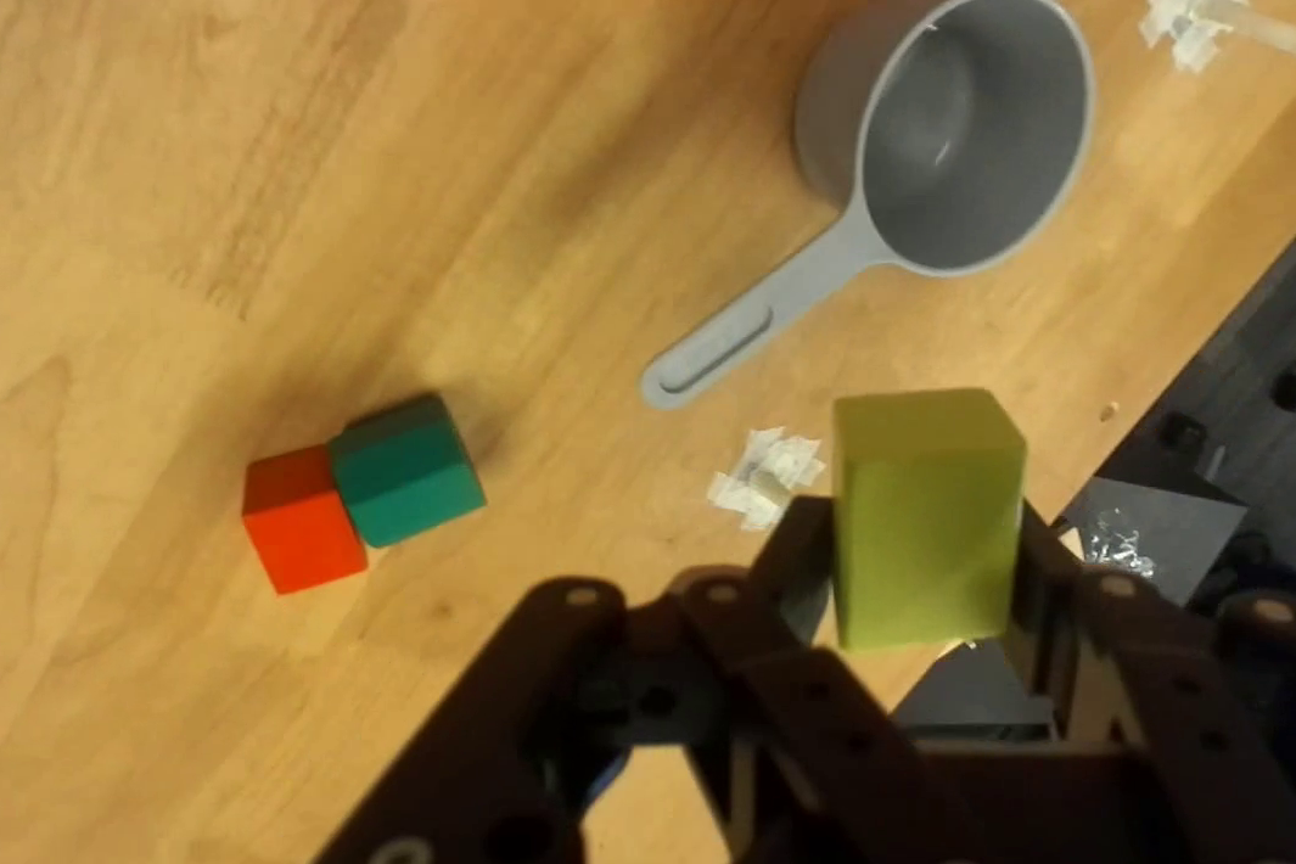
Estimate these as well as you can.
Suppose the yellow block @ (927,537) and the orange-red cube @ (306,522) were shifted, keeping their distances from the camera, so it looked straight through both. Which would be at the back, the yellow block @ (927,537) or the orange-red cube @ (306,522)?
Answer: The orange-red cube.
After a 180-degree roll of the camera about its lens axis, is the orange-red cube @ (306,522) pictured to the left or right of the yellow block @ (927,537)?
Answer: Right.
If the yellow block @ (927,537) is tapped gently on its left side as the camera sees it, so it shifts a bit, are the green block @ (405,473) and the yellow block @ (927,537) closer together or further apart afterwards?
Answer: Further apart.
Pushing the orange-red cube @ (306,522) leftward: does that bring it nearer the image centre?
Answer: No.
